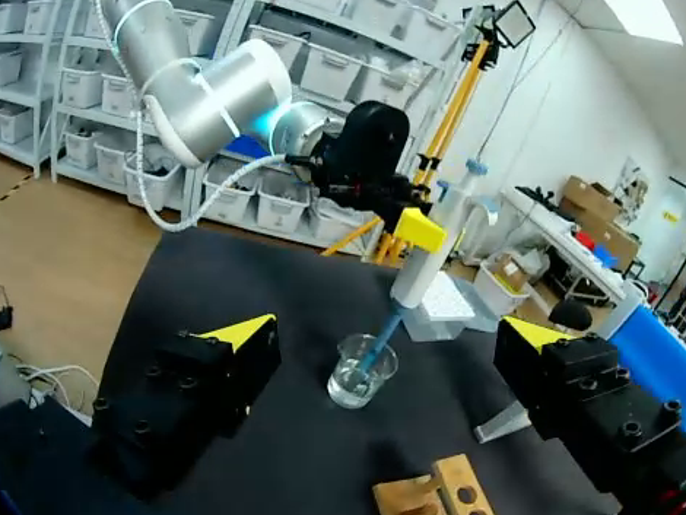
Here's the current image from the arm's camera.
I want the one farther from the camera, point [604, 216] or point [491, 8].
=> point [604, 216]
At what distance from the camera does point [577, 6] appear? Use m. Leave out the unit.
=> 1.35
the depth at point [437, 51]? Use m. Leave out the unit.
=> 1.34
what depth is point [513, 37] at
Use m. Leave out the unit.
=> 1.12
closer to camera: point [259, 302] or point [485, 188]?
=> point [259, 302]
